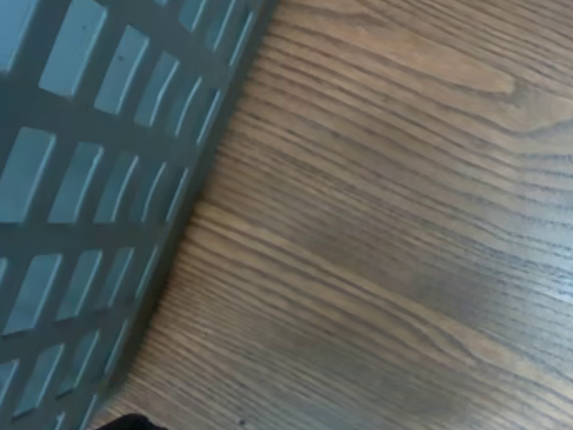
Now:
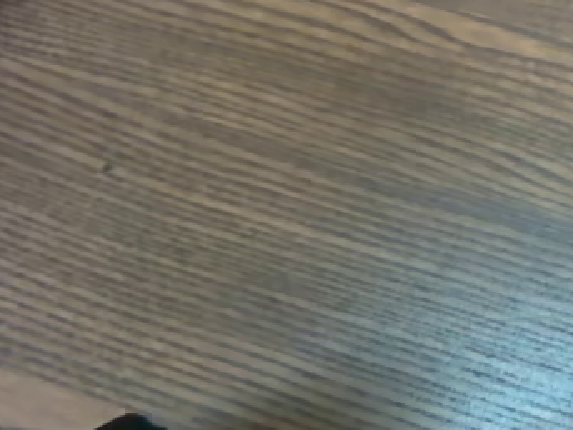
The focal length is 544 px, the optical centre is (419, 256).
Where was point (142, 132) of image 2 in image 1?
[261, 399]
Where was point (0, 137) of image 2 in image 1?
[181, 390]
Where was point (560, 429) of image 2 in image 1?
out of view
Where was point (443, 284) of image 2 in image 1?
out of view
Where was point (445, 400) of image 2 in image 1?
out of view
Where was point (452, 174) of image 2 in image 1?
out of view
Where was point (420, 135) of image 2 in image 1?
[432, 427]
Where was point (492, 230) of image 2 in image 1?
out of view
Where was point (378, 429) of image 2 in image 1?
out of view
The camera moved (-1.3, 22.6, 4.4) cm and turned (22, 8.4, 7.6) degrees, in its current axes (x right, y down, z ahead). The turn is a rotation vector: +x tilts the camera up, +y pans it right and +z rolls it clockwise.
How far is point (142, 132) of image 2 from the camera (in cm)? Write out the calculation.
Same point in image 1: (261, 399)
Lens distortion: small
Corrected for the turn = (261, 399) rotated by (-22, -8.4, -7.6) degrees = (165, 715)
Disparity in y = 715 - 132 = 583 px
Pixels from centre = 715 - 256 = 459 px
Depth = (focal length * move down - pixels from centre * move ahead) / disparity = (544 * 22.6 - 459 * 4.4) / 583 = (12294.4 - 2019.6) / 583 = 10274.8 / 583 = 17.6 cm
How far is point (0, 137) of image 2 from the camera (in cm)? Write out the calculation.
Same point in image 1: (181, 390)
Lens distortion: too large to triangulate
Depth by eye ~ 17.2 cm
